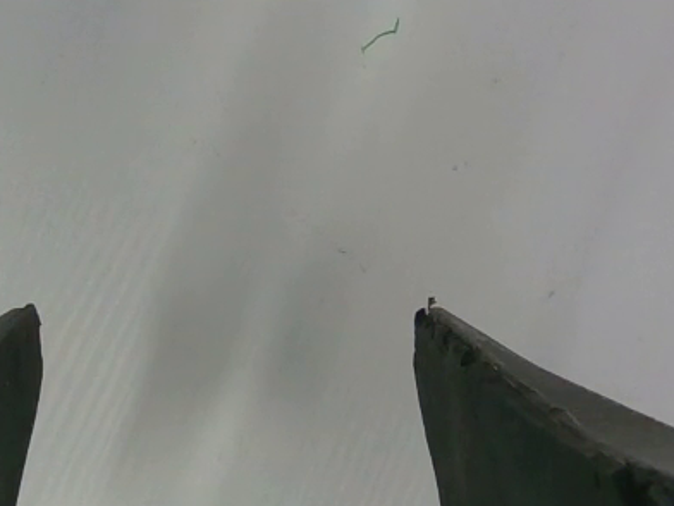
What depth would a depth sensor at the camera report for the surface at [626, 484]? I need it in inches.
2.9
Which of these is closer to the viewer: the surface at [626, 226] or the surface at [569, 446]?
surface at [569, 446]
Is the surface at [542, 326] less than 5in away from where the picture was taken? True or false?
False
The surface at [239, 224] — depth? I need it in inches.
9.3
From where this photo was taken, how far away is the surface at [561, 7]? I need it in inches.
10.5
